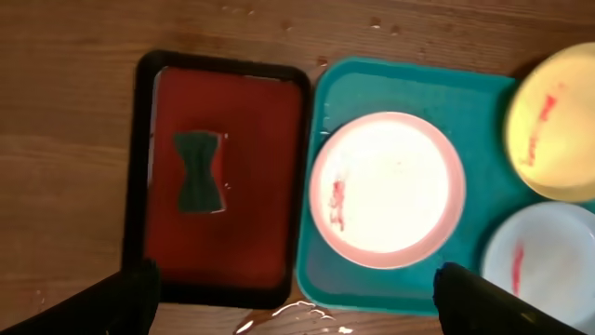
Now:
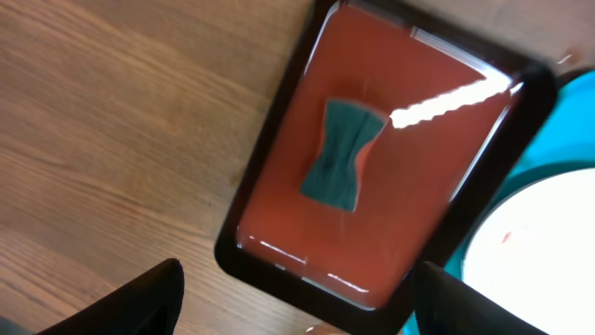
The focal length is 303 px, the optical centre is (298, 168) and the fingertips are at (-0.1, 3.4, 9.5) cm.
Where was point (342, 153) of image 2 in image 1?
[195, 170]
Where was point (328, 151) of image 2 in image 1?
[188, 171]
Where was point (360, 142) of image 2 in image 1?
[207, 157]
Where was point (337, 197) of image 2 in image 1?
[205, 204]
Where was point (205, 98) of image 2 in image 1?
[84, 166]
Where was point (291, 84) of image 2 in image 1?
[144, 133]
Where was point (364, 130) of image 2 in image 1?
[207, 148]
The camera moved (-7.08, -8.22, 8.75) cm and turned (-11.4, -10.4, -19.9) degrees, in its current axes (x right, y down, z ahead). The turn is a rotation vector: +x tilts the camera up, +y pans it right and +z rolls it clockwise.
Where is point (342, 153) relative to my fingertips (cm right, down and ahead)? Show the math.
Match in image 1: (195, 170)
Lens distortion: small
Corrected for the turn = (195, 170) rotated by (11.4, 10.4, 19.9) degrees = (266, 86)
Parallax in x = 266 - 342 = -76 px
Pixels from centre = 266 - 298 = -32 px
Depth = (focal length * move right - pixels from centre * move ahead) / parallax = (303 * (-7.08) - (-32) * 8.75) / (-76) = (-2145.24 - (-280)) / (-76) = -1865.24 / (-76) = 24.5 cm
Right of the camera = (x - centre x) * depth / focal length = (342 - 298) * 24.5 / 303 = 3.6 cm
Down from the camera = (y - centre y) * depth / focal length = (153 - 168) * 24.5 / 303 = -1.2 cm
From the fingertips = (right, down, depth) - fingertips = (3.6, -1.2, 24.5) - (-0.1, 3.4, 9.5) = (3.7, -4.6, 15.0) cm
Between the fingers? no
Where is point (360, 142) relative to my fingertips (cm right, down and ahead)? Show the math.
Match in image 1: (207, 157)
Lens distortion: small
Corrected for the turn = (207, 157) rotated by (11.4, 10.4, 19.9) degrees = (281, 77)
Parallax in x = 281 - 360 = -79 px
Pixels from centre = 281 - 298 = -17 px
Depth = (focal length * move right - pixels from centre * move ahead) / parallax = (303 * (-7.08) - (-17) * 8.75) / (-79) = (-2145.24 - (-148.75)) / (-79) = -1996.49 / (-79) = 25.3 cm
Right of the camera = (x - centre x) * depth / focal length = (360 - 298) * 25.3 / 303 = 5.2 cm
Down from the camera = (y - centre y) * depth / focal length = (142 - 168) * 25.3 / 303 = -2.2 cm
From the fingertips = (right, down, depth) - fingertips = (5.2, -2.2, 25.3) - (-0.1, 3.4, 9.5) = (5.3, -5.6, 15.8) cm
Between the fingers? no
